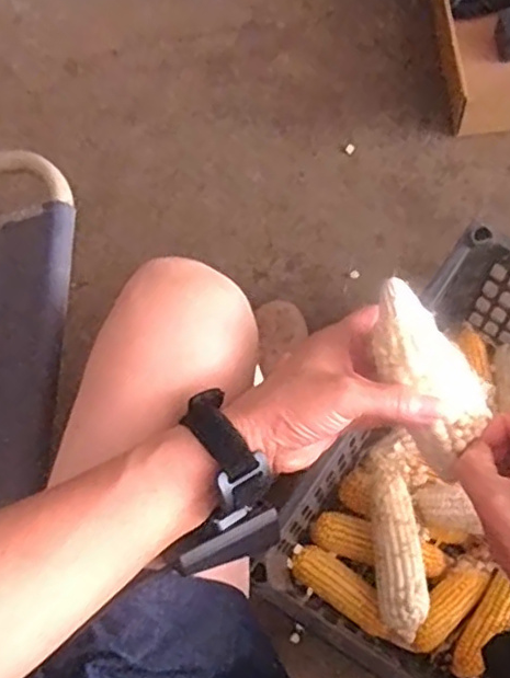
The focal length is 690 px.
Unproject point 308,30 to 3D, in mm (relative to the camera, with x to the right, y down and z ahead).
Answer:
(92, -469, 1150)

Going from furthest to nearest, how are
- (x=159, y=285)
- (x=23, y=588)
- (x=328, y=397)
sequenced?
(x=159, y=285) > (x=328, y=397) > (x=23, y=588)

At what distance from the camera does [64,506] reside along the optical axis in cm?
37.1

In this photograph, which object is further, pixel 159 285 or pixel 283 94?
pixel 283 94

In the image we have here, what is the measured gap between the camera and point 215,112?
1.093m

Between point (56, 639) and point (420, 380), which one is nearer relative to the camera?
point (56, 639)

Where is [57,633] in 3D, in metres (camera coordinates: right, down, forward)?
(-0.103, 0.158, 0.365)

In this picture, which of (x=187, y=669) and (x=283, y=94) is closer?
(x=187, y=669)

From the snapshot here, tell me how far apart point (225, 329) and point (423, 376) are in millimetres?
128

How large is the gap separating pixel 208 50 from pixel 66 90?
221mm

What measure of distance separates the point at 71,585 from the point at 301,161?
0.810m

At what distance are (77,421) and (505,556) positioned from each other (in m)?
0.274

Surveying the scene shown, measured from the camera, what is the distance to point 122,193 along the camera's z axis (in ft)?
3.576

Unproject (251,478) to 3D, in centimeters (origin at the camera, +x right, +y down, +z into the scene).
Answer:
(-0.1, 8.1, 39.2)

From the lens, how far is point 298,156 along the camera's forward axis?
1.061 meters

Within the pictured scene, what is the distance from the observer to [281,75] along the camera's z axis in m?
1.118

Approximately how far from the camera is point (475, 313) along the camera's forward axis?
87.7cm

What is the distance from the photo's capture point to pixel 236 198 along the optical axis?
3.469ft

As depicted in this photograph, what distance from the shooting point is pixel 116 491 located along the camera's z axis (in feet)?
1.236

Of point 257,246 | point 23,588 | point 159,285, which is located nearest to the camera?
point 23,588

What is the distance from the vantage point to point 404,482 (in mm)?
764

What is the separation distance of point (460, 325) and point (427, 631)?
0.376 meters

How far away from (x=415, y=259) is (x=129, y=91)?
0.494 metres
